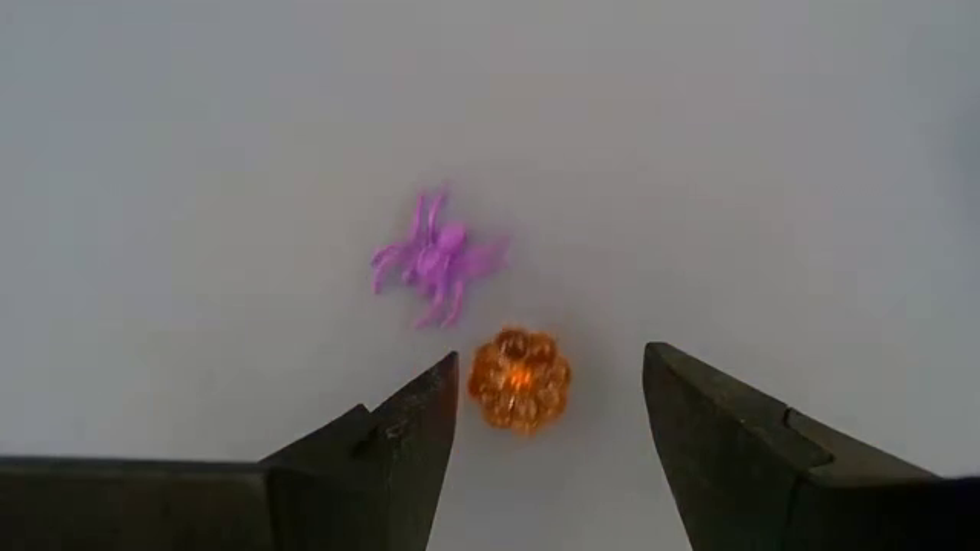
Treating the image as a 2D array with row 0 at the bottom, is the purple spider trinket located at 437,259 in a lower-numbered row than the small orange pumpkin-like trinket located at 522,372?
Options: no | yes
no
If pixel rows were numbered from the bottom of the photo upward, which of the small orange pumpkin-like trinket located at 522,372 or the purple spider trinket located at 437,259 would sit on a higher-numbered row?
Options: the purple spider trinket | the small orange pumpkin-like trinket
the purple spider trinket
